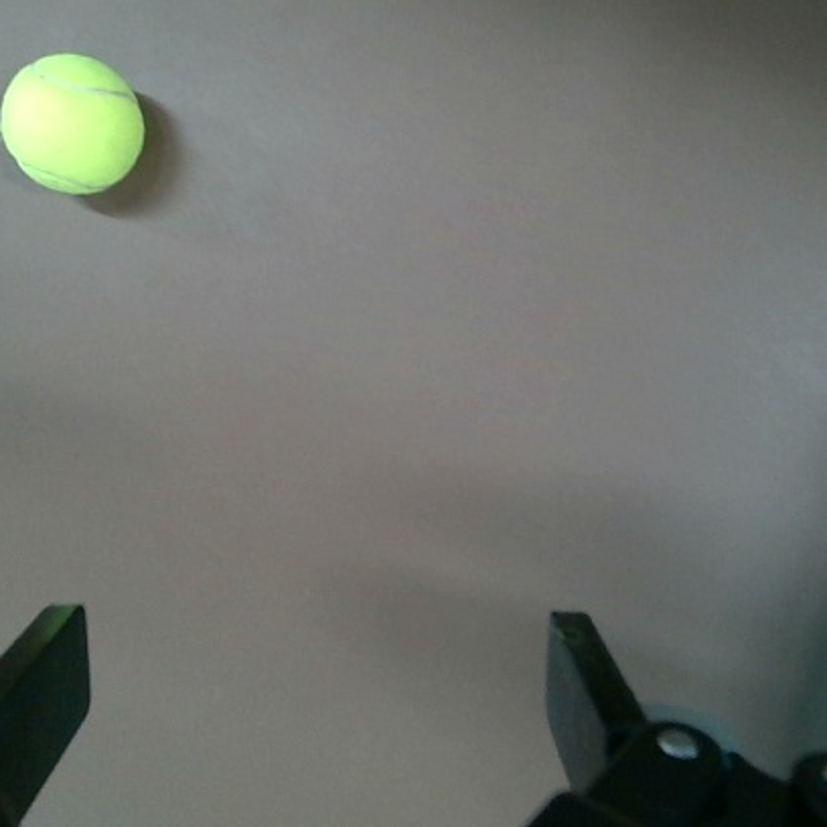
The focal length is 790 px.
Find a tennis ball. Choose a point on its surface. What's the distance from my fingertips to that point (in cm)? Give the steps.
Where the fingertips would meet: at (324, 629), depth ~ 16.4 cm
Tennis ball: at (71, 116), depth ~ 36.2 cm
Ahead = object depth - fingertip depth = 36.2 - 16.4 = 19.8 cm
Right of the fingertips ~ -13.0 cm
Down from the fingertips ~ -16.5 cm
Distance = sqrt(ahead**2 + right**2 + down**2) = sqrt(19.8**2 + (-13.0)**2 + (-16.5)**2) = 28.9 cm
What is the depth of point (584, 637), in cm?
13.3
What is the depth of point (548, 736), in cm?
42.1
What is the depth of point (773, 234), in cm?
39.9
